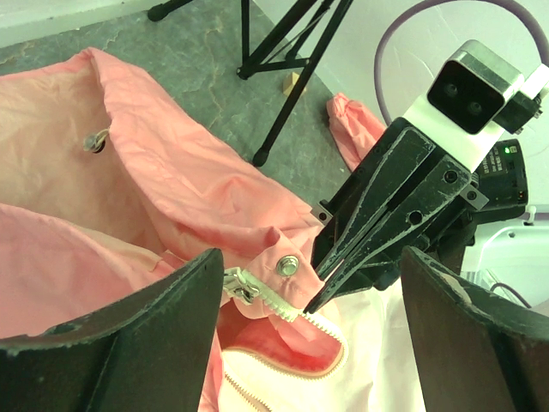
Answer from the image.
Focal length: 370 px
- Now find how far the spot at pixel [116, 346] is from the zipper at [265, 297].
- About 11 centimeters apart.
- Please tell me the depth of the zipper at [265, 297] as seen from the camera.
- I'd estimate 17 centimeters.
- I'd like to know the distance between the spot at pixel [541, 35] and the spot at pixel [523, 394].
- My estimate is 69 centimeters.
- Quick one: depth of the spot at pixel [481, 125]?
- Roughly 21 centimeters.
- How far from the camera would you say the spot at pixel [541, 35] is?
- Close to 54 centimeters.
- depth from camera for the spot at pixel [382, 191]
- Estimated at 21 centimeters.
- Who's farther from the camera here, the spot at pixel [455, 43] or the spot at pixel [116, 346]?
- My answer is the spot at pixel [455, 43].
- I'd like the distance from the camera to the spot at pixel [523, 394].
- Depth: 6 centimeters.
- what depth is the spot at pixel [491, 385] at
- It's roughly 7 centimeters from the lens.
